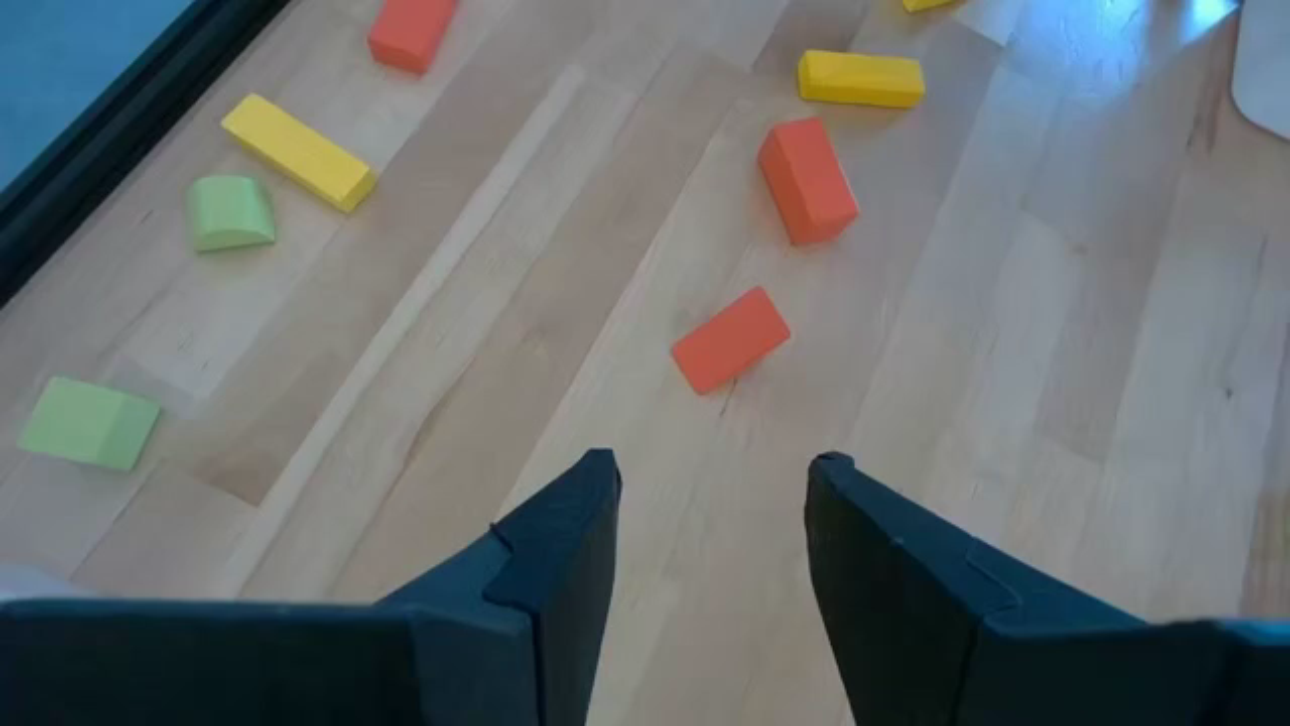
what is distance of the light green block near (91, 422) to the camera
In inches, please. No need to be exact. 10in.
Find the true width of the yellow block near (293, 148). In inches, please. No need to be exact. About 1in across.
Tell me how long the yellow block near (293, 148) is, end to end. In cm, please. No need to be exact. Estimated 8cm.
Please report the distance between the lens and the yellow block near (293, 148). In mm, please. 321mm from the camera.
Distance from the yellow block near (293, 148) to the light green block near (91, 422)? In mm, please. Estimated: 152mm.
